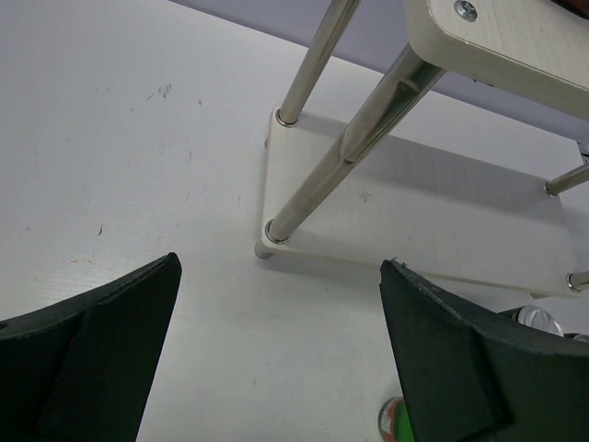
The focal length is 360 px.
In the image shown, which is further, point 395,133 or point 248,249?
point 395,133

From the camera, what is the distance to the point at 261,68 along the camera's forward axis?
0.563 m

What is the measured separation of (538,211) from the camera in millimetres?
562

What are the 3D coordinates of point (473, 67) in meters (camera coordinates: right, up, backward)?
(0.081, 0.069, -0.159)

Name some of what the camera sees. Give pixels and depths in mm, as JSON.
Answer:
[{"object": "desk", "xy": [110, 137], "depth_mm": 444}]

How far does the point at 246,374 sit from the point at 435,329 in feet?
1.146

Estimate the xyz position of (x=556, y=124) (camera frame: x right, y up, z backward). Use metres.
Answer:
(0.557, 0.209, -0.753)

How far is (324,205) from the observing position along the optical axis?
435 mm

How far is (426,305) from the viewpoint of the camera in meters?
0.097

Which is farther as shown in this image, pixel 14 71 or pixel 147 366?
pixel 14 71

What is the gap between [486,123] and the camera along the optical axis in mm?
703

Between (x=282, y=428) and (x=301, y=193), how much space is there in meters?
0.261

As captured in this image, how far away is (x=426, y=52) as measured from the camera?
15.7 centimetres

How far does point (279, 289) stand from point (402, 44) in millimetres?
463

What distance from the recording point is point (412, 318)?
4.28 inches

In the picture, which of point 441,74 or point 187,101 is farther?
point 187,101

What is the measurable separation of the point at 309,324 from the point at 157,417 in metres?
0.191

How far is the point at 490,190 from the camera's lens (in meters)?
0.542
